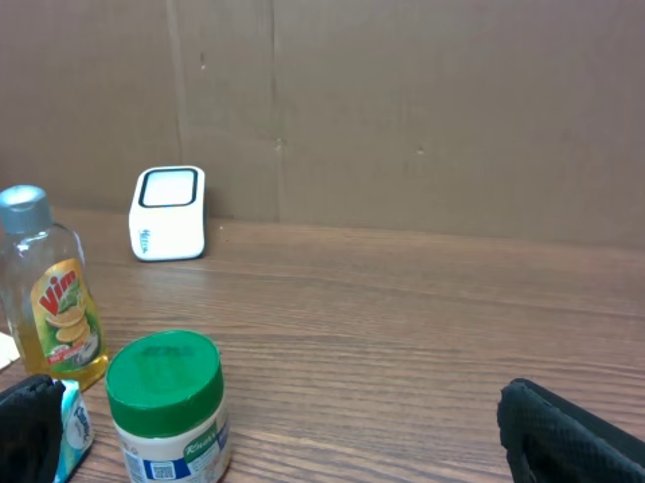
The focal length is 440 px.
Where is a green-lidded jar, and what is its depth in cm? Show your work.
Position in the image: (165, 374)
Edge pixels: (112, 414), (224, 402)
Apparent size = √((224 − 112)² + (414 − 402)²) = 113 px
Physical size ≈ 6.1 cm
Distance = focal length × physical size ÷ apparent size = 440 × 6.1 ÷ 113 = 23.8 cm
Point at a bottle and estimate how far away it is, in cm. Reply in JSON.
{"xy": [49, 303], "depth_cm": 30.9}
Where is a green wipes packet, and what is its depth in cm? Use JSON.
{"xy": [75, 443], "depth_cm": 28.1}
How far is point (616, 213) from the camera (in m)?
0.543
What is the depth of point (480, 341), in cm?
39.6
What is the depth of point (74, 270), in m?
0.322
